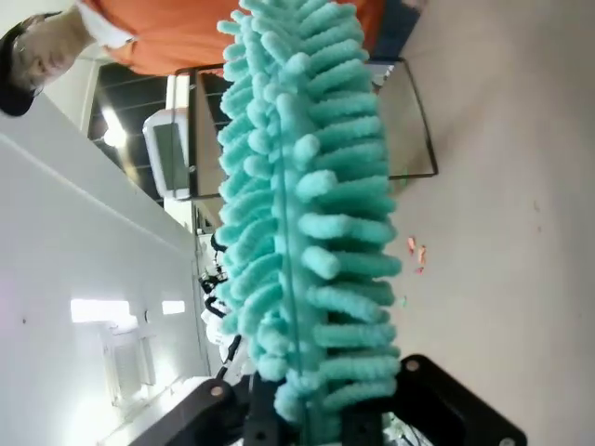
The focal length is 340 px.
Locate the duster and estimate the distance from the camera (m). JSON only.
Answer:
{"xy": [302, 214], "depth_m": 0.097}

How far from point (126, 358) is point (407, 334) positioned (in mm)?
3015

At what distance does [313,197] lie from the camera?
0.316 feet

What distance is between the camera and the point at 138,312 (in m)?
3.201

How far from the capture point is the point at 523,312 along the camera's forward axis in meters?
0.282

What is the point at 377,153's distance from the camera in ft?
0.323

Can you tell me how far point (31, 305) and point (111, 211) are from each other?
144.6 centimetres

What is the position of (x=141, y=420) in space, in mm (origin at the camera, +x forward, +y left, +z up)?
(2638, 1515, -1847)

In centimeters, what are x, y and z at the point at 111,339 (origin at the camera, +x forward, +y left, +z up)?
(255.3, 166.2, -97.5)

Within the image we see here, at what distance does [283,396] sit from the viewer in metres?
0.086

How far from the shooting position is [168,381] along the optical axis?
3610mm

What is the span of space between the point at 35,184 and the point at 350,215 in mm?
2468

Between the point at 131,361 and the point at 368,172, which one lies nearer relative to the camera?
the point at 368,172

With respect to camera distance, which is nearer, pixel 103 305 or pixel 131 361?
pixel 103 305

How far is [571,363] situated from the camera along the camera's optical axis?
0.209 m

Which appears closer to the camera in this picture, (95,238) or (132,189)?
(95,238)

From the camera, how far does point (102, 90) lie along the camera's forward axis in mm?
4646

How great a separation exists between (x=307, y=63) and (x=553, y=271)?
282mm
